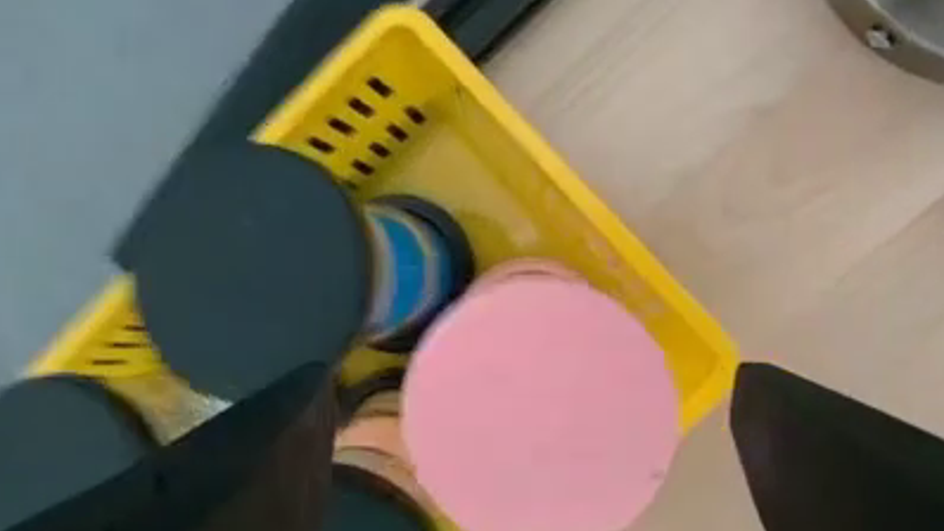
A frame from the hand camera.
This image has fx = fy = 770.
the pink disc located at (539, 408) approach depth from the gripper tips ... 3.0 cm
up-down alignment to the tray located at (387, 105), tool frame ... 2.4 cm up
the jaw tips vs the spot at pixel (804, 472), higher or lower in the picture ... higher
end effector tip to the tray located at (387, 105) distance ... 11.2 cm
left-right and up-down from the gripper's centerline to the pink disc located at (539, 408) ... 0.5 cm to the right, 2.2 cm down
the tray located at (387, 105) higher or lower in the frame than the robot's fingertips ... higher
